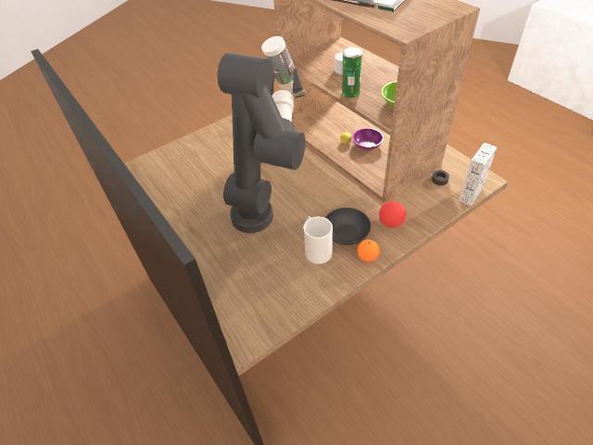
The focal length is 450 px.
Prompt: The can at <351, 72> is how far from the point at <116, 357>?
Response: 140cm

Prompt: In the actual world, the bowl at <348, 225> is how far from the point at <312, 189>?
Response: 19cm

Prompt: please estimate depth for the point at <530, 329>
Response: 176cm

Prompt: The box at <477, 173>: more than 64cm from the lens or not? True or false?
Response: true

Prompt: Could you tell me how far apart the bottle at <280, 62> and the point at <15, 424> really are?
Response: 158cm

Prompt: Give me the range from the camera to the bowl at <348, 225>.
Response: 133cm

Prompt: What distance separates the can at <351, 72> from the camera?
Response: 125cm

